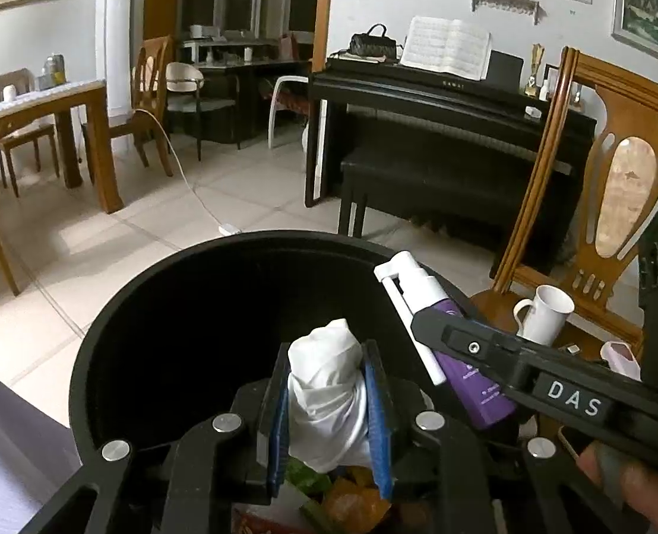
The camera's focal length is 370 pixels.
the spot at [126, 246] depth value (feet):
5.6
3D dist the white mug near [545, 313] to the open black trash bin near [147, 319] (feet):
1.9
the wooden chair near [628, 200] camera distance (feet):
1.8
